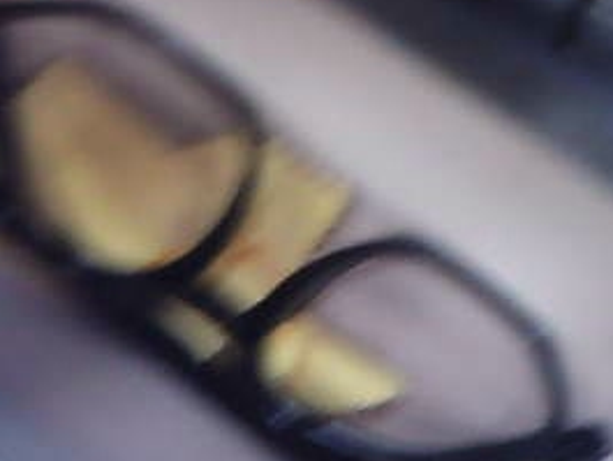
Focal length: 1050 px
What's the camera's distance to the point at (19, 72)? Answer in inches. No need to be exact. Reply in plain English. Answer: The distance from the camera to the point at (19, 72) is 9 inches.
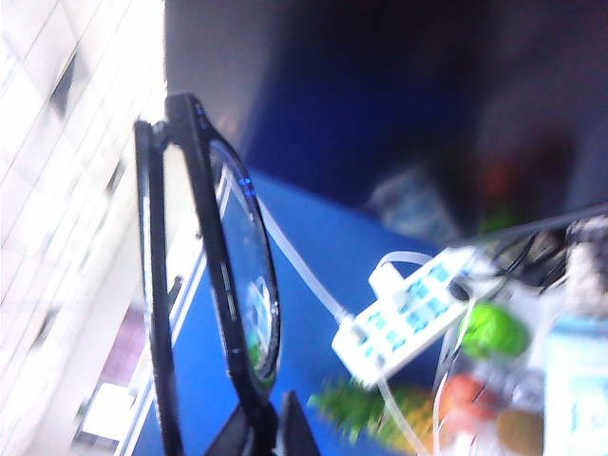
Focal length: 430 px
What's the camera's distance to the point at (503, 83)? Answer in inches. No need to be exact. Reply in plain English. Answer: The distance from the camera to the point at (503, 83) is 9 inches.
